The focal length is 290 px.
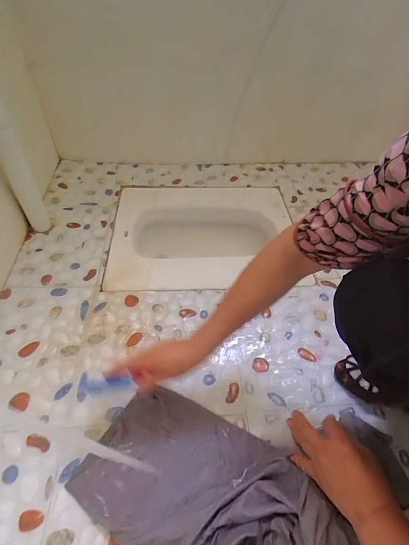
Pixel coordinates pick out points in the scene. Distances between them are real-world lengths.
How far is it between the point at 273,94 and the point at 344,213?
2.350 feet

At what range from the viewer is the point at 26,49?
2.579ft

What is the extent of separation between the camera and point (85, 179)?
0.913 m

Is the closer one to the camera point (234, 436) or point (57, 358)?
point (234, 436)

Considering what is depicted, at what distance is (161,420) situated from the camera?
48.4cm

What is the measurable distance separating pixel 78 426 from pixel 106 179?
2.417 ft

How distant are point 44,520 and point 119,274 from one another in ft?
1.489

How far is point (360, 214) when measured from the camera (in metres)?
0.295

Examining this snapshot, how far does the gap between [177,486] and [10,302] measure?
0.491 metres

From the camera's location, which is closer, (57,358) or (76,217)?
(57,358)

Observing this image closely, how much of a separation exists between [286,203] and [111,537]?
0.894 meters

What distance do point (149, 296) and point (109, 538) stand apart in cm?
40.9

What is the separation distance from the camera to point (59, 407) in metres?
0.492

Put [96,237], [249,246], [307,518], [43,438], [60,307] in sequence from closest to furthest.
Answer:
[307,518], [43,438], [60,307], [96,237], [249,246]

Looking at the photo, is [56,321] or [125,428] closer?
[125,428]

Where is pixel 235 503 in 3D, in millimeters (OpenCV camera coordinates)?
(43, 318, 397)

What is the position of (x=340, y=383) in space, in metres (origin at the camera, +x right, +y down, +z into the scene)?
(0.255, 0.208, 0.539)

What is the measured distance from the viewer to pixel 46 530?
385 mm

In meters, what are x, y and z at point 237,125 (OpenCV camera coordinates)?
(0.097, -0.435, 0.855)

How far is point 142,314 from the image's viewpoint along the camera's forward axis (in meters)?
0.631

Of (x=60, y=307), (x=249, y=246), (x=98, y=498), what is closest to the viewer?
(x=98, y=498)

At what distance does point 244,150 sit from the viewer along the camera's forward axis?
39.10 inches

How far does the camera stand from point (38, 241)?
734 millimetres
